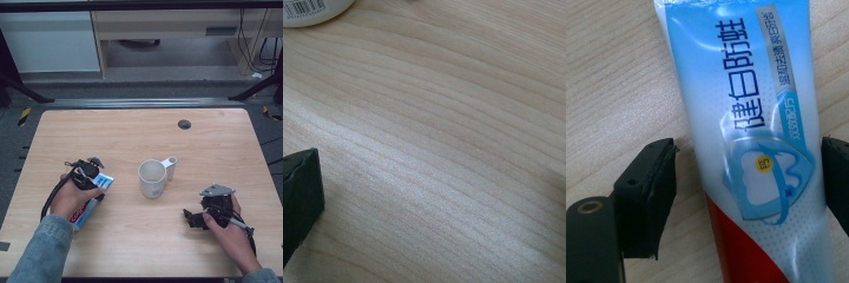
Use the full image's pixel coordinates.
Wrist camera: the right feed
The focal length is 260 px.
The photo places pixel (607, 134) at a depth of 11.1 centimetres.
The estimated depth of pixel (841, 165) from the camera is 7.5 centimetres.
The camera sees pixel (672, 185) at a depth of 8.8 centimetres.
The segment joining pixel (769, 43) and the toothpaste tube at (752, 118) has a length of 2.7 centimetres.
